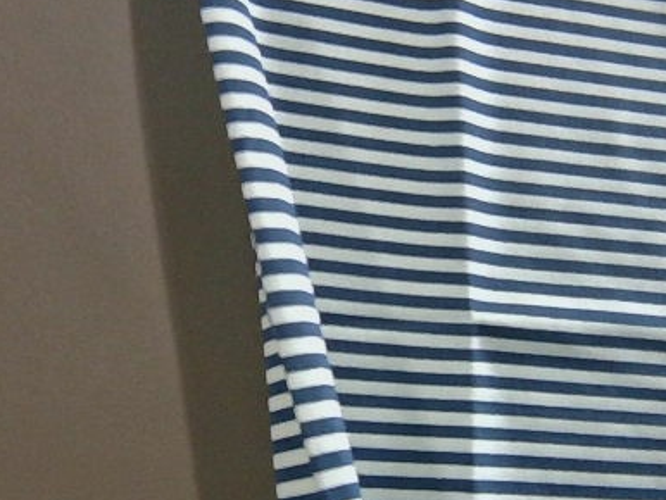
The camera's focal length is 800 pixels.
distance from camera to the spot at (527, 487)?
0.193 m or so.
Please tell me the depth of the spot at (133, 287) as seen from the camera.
0.183 m.
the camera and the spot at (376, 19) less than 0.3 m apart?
yes
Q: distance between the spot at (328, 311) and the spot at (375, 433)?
approx 0.031 m
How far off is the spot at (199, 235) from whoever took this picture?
The depth is 0.188 m.
